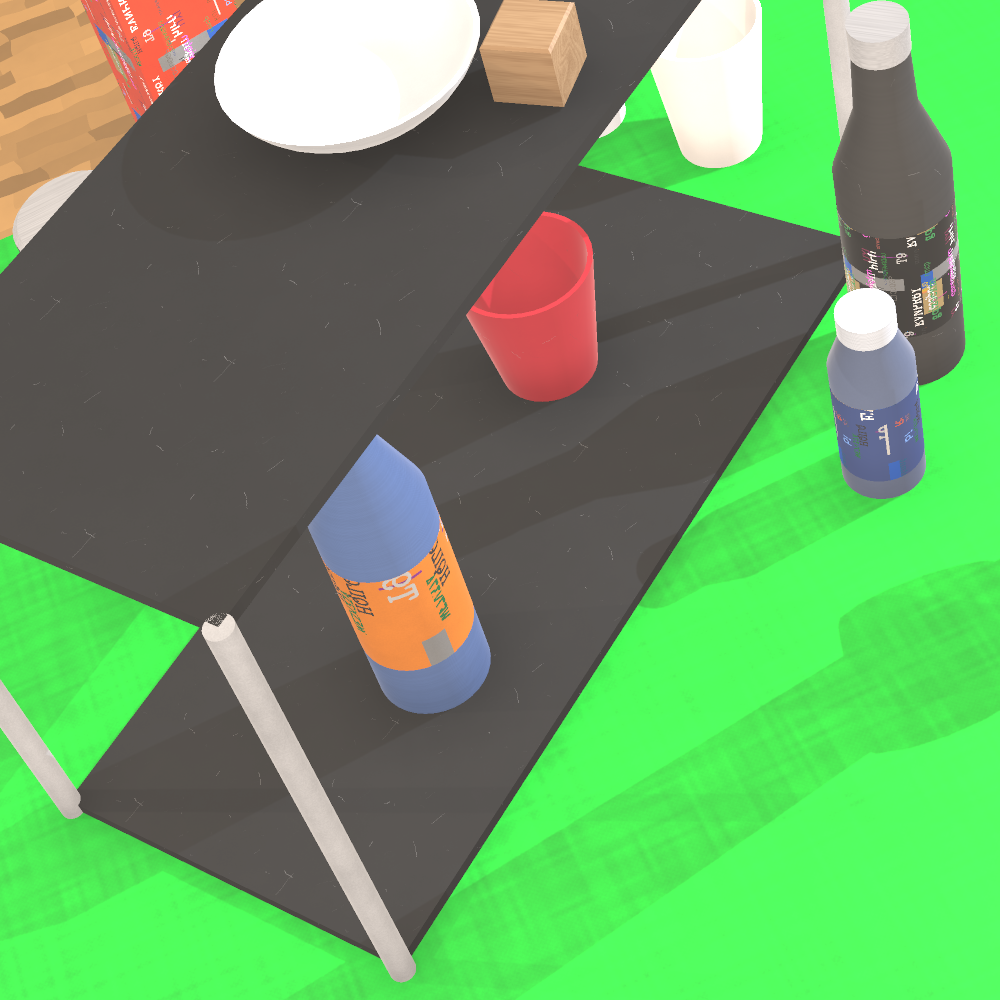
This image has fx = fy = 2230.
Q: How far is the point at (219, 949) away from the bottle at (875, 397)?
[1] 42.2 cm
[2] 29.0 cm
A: [1] 42.2 cm
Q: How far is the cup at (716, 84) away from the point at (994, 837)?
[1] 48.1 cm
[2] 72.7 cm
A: [1] 48.1 cm
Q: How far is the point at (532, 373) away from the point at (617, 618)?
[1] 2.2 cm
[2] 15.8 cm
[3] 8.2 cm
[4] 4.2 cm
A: [2] 15.8 cm
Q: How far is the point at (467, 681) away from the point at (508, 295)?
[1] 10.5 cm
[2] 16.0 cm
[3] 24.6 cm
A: [3] 24.6 cm
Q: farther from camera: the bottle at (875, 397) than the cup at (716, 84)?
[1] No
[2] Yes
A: [1] No
